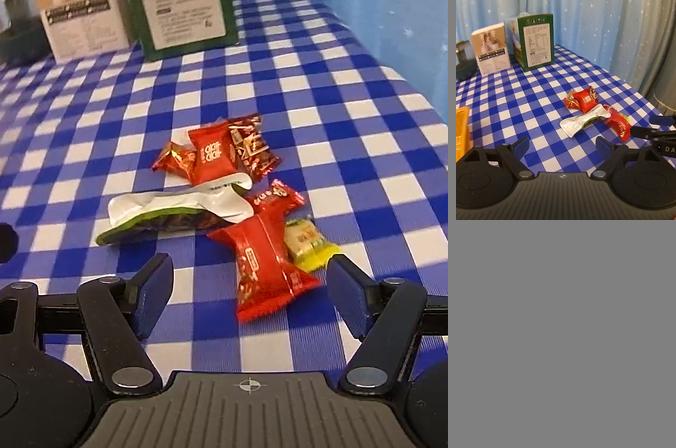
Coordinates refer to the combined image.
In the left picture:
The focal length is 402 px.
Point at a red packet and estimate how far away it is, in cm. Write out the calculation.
Position in the image: (269, 267)
Edge pixels: (243, 220), (282, 307)
Size in pixels = sqrt((282 - 243)**2 + (307 - 220)**2) = 95 px
Physical size ~ 5.7 cm
Depth = focal length * physical size / size in pixels = 402 * 5.7 / 95 = 24.1 cm
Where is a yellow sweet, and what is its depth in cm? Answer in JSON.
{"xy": [309, 243], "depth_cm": 24.8}
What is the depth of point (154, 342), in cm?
21.9
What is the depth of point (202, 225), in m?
0.282
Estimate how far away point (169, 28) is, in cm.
48.7
